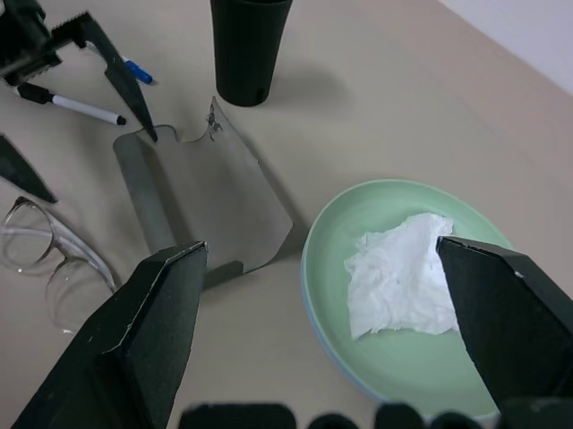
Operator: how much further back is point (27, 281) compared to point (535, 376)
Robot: 182 mm
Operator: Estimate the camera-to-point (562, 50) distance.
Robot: 539 mm
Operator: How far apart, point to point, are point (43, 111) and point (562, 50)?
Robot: 712 mm
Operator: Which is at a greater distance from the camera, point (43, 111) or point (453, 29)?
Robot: point (453, 29)
